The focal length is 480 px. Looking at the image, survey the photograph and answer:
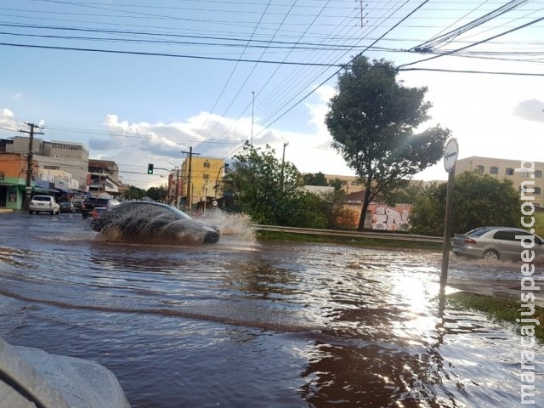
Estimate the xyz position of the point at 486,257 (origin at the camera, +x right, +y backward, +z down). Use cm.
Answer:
(786, -1767, 198)

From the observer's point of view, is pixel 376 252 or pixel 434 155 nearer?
pixel 376 252

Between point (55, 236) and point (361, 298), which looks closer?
point (361, 298)

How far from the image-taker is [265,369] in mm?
4375

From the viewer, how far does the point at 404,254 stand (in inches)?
779

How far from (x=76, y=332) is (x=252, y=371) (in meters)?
2.07

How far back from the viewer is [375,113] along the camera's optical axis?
90.9ft

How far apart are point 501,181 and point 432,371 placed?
28.4m

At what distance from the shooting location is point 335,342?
211 inches

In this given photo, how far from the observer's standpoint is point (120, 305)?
6.42 metres

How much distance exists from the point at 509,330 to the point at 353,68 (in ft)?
76.7

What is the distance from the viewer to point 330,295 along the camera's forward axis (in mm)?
8289

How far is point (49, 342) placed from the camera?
4750mm

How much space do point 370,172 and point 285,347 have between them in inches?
942

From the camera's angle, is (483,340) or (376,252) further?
(376,252)

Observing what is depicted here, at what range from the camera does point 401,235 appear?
26078 millimetres

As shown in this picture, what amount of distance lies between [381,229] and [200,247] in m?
25.2

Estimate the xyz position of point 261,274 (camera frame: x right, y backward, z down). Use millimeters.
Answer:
(-229, -10375, 1508)

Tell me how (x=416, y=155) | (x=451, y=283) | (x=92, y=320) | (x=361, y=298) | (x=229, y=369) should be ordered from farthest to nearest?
(x=416, y=155)
(x=451, y=283)
(x=361, y=298)
(x=92, y=320)
(x=229, y=369)

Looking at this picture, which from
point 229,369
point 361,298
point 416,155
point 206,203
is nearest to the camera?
point 229,369

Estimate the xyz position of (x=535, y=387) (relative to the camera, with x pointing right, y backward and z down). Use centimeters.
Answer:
(239, -437, 166)

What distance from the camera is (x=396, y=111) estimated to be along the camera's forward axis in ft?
90.2

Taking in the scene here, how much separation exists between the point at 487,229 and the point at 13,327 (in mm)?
16953
